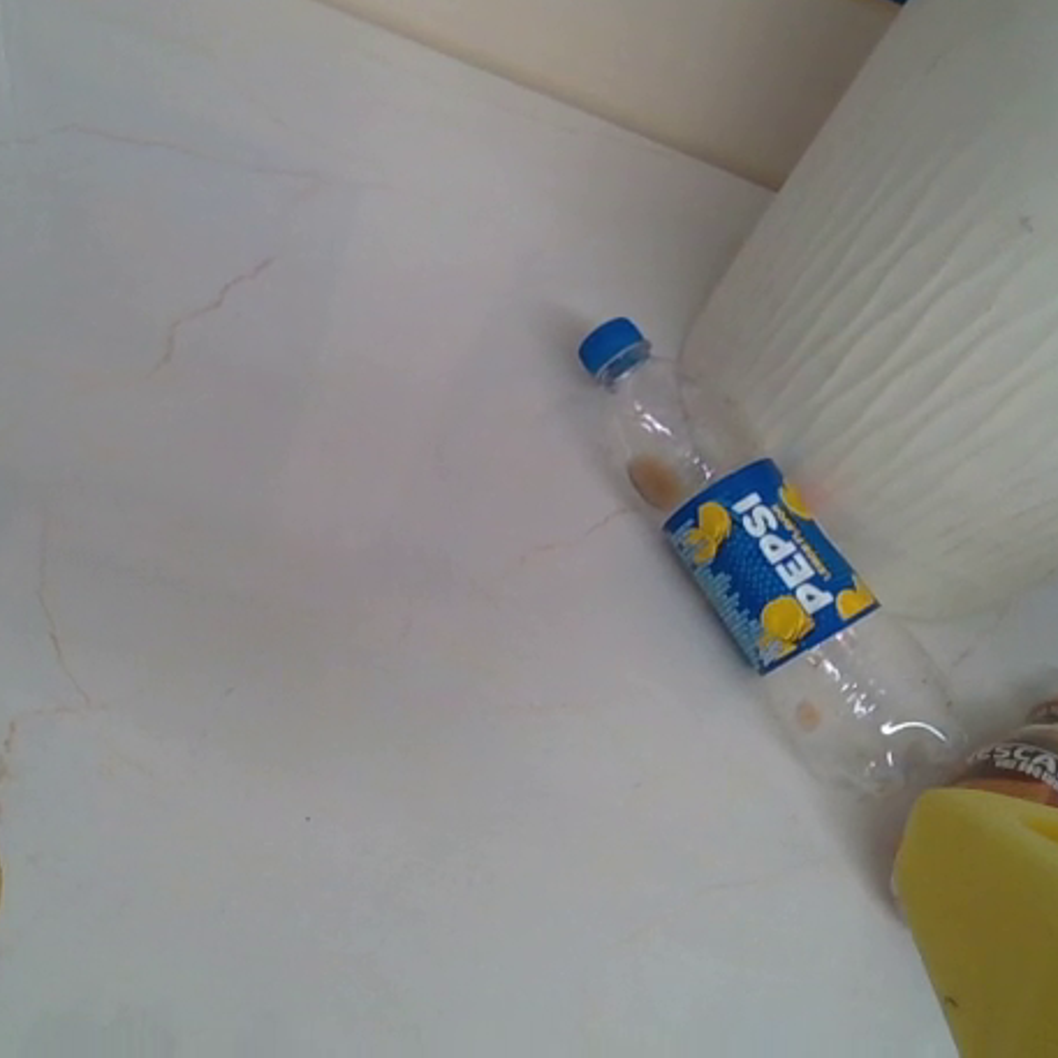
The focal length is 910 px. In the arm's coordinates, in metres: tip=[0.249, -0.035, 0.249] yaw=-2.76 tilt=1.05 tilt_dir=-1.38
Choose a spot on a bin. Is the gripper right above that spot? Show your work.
Bin: at (952, 295)
Spot straight below the gripper: (216, 999)
Gap right in the picture: about 0.210 m
Gap up in the picture: about 0.208 m
Picture right, in the arm's axes = (cos(yaw), sin(yaw)) = (cos(-2.76), sin(-2.76)) = (-0.928, -0.372)
Picture up, in the arm's axes = (-sin(yaw), cos(yaw)) = (0.372, -0.928)
Move = gap right * picture right + gap up * picture up = 0.210 * (-0.928, -0.372) + 0.208 * (0.372, -0.928) = (-0.118, -0.271) m
Target = tip + move = (0.249, -0.035) + (-0.118, -0.271) = (0.131, -0.306) m
Distance to move = sqrt((-0.118)^2 + (-0.271)^2) = 0.296 m
Lined up (within 0.02 m)? 0.296 >= 0.02, so no
